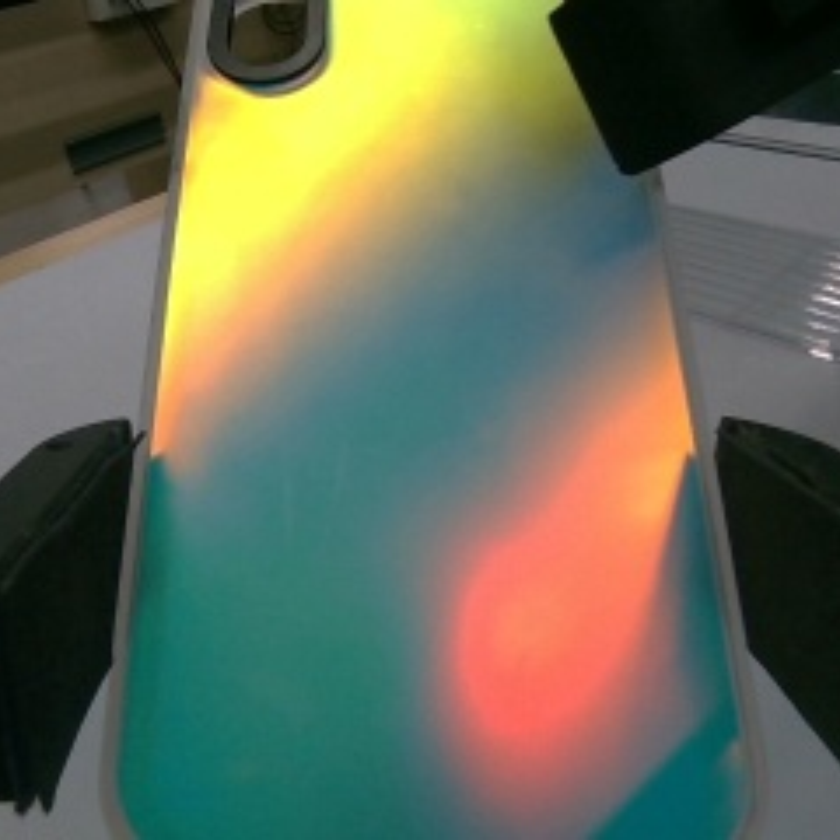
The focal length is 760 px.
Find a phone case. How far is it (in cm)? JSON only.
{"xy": [428, 663], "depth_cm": 8.1}
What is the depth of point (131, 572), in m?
0.086
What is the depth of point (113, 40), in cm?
135.8
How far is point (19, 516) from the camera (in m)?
0.072
